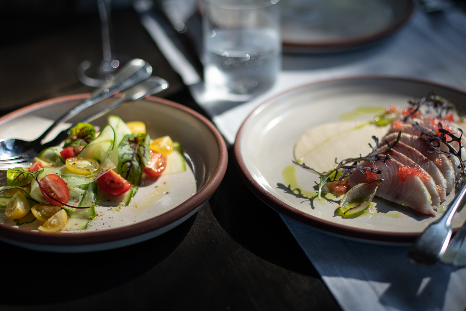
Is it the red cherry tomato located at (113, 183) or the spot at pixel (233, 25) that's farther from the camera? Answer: spot at pixel (233, 25)
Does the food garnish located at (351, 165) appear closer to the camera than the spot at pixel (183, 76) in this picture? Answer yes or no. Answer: Yes.
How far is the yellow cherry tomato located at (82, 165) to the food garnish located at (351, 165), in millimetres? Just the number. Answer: 224
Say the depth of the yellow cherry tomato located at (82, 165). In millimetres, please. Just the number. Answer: 441
